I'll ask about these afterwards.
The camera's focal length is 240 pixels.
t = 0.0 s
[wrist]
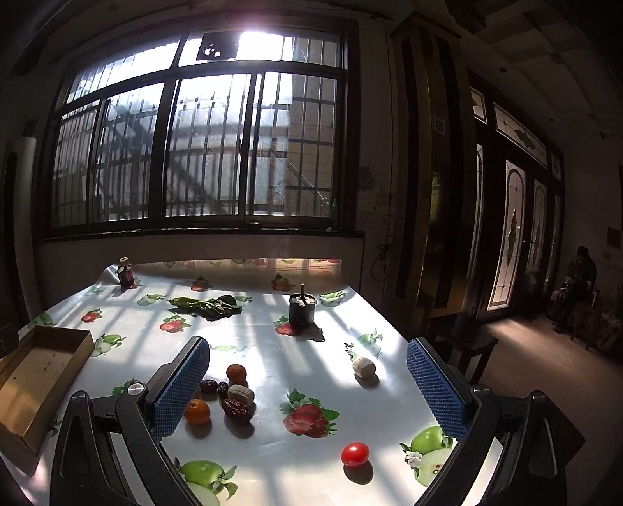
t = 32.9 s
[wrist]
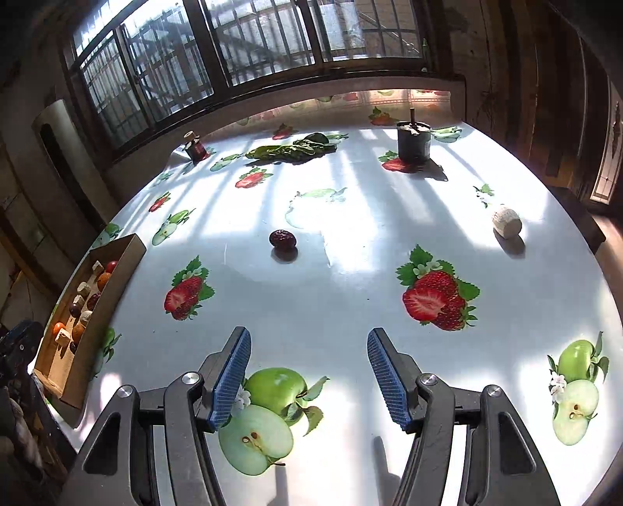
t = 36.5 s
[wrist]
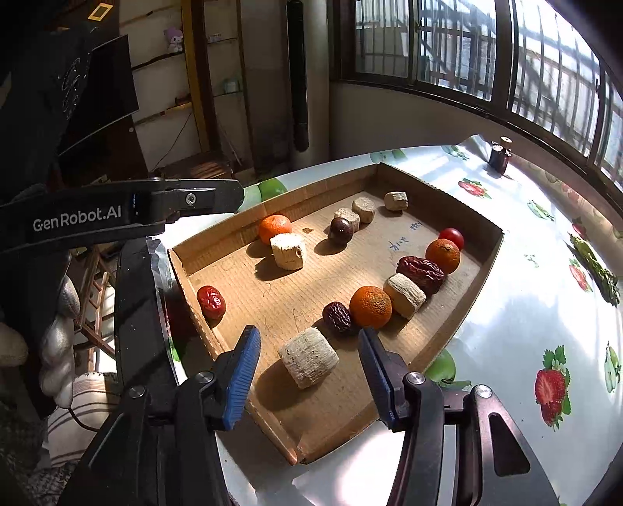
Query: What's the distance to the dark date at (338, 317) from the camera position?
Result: The camera is 166 millimeters from the dark date at (338, 317).
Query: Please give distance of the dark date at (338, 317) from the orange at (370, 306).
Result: About 24 millimeters, straight-line.
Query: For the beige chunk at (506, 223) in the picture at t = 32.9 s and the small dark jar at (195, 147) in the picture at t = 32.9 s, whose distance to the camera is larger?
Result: That's the small dark jar.
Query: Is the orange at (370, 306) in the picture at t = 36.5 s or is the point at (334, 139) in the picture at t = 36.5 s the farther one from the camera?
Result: The point at (334, 139) in the picture at t = 36.5 s, I'd say.
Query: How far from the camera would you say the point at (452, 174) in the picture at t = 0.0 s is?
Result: About 1137 millimeters.
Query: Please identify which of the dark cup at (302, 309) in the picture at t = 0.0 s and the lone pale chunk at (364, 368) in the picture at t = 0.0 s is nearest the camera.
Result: The lone pale chunk, I think.
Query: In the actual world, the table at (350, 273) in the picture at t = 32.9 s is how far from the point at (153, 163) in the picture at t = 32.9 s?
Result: It comes to 1843 millimeters.
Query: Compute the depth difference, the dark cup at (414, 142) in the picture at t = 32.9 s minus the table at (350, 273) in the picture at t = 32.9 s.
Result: 91 millimeters behind.
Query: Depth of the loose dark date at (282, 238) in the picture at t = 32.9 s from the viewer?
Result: It's 252 millimeters away.
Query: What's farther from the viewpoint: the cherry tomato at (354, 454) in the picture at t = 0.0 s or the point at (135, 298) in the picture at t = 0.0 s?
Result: The point at (135, 298) in the picture at t = 0.0 s, it's more distant.
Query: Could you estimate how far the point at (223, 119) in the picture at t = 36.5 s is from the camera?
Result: It's 1548 millimeters away.
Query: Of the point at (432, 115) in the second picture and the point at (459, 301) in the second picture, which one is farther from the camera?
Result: The point at (432, 115) in the second picture, I'd say.
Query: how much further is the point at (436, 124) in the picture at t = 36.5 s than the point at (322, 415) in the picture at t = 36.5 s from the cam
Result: The gap is 955 millimeters.
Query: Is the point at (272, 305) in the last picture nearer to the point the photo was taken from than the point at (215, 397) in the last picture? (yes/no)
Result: no
